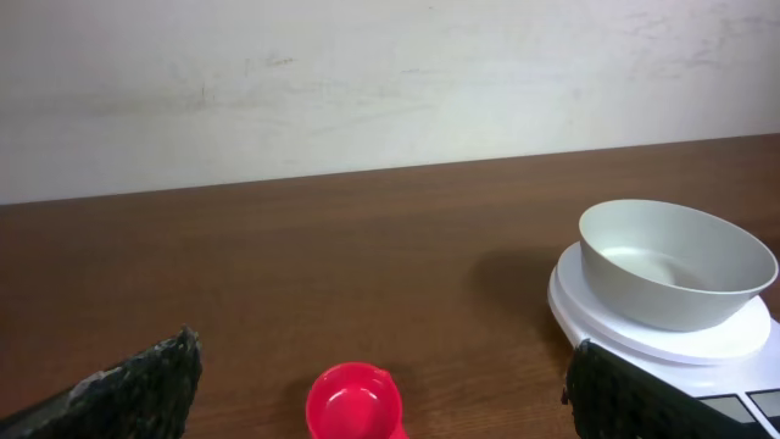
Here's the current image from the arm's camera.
To put the bowl at pixel (678, 267) at the image centre by turning the camera, should the camera turn left or right?
right

Suppose the bowl at pixel (678, 267) moved straight down the image without any sideways drift. Would it end up in the left half of the frame?
no

